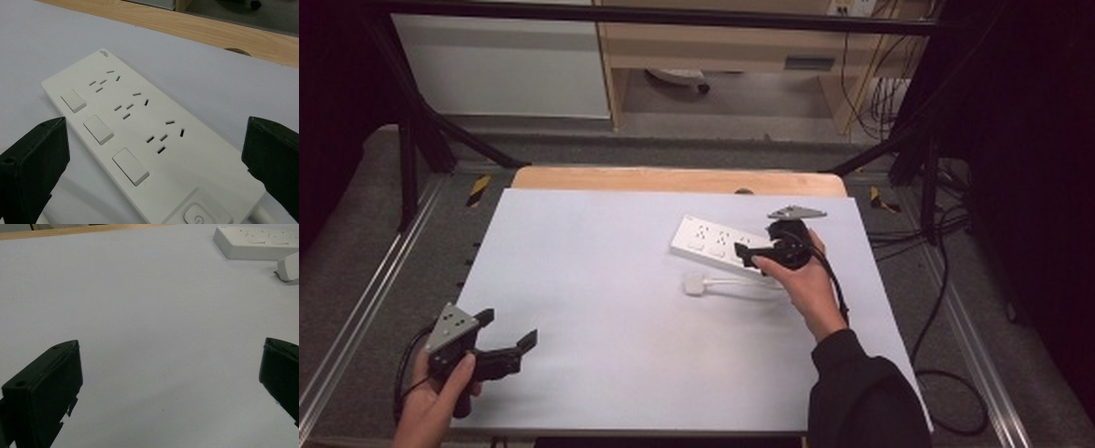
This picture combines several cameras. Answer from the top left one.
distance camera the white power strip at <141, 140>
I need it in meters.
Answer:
Approximately 0.164 m
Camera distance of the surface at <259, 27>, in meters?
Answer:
Approximately 1.344 m
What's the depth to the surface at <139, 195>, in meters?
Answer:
Approximately 0.140 m
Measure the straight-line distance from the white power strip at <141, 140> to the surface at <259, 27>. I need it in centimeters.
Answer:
Approximately 149.1 cm
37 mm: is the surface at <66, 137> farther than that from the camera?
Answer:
Yes
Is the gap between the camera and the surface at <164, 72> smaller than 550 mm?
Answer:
Yes
